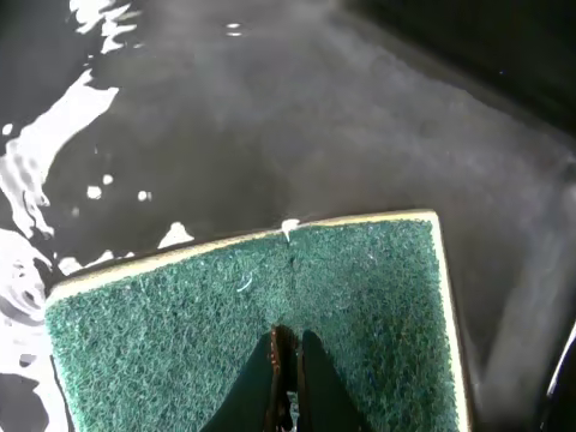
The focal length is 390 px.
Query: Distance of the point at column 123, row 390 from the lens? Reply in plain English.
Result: Looks like 11.0 centimetres.
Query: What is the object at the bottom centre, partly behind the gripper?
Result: a scouring sponge
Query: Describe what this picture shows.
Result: A gripper is over a rectangular sponge with a rough green top, lying on a dark, shiny surface with bright reflections.
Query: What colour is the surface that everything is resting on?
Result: dark grey
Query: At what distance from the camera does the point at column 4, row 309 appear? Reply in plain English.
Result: 10.6 centimetres, roughly.
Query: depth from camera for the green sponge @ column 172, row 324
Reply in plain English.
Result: 11.0 centimetres, roughly.
